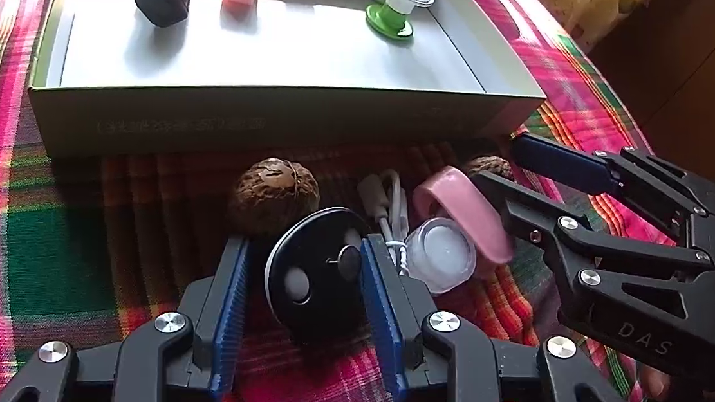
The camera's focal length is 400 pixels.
### Which of the black disc near (312, 275) or the walnut near (274, 195) sits with a smaller gap to the image's lower border?
the black disc

### If y grows downward from the top of the photo, does the black disc near (312, 275) have a smaller y than the walnut near (274, 195)?
no

